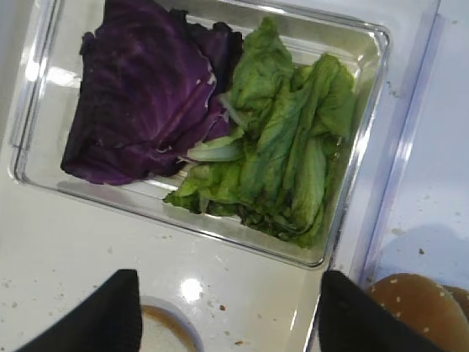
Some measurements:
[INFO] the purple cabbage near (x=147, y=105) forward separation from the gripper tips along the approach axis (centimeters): 15
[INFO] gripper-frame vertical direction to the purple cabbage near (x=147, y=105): up
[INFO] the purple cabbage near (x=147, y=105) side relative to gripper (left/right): left
